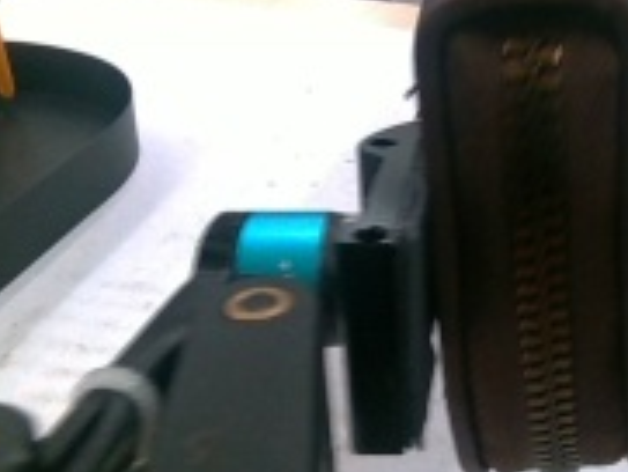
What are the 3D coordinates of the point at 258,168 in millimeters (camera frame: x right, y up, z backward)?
(-25, 33, -373)

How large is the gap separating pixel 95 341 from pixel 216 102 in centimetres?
18.9

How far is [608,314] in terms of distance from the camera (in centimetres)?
8.3

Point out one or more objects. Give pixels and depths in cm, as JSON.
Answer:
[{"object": "wallet", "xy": [539, 109], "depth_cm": 7.5}]

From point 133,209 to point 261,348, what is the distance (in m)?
0.285

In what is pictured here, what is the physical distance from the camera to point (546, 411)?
0.090m

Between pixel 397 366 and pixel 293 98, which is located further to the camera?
pixel 293 98

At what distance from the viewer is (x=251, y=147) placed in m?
0.391

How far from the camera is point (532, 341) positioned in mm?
87

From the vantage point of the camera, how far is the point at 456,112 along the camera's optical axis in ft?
0.254

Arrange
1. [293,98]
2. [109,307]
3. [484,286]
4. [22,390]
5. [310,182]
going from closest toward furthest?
[484,286]
[22,390]
[109,307]
[310,182]
[293,98]

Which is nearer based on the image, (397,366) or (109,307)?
(397,366)

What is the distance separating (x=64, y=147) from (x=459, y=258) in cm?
33.3

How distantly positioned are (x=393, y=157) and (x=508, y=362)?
32 millimetres

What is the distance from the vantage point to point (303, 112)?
422mm

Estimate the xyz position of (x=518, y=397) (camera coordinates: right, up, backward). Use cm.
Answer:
(2.5, -2.0, -9.1)

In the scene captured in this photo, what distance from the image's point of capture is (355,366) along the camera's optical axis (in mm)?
88

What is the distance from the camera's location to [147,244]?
12.78 inches
